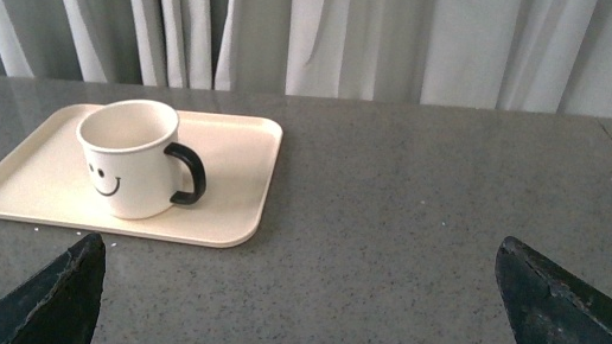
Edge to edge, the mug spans 9 cm.
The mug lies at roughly 42 cm from the camera.
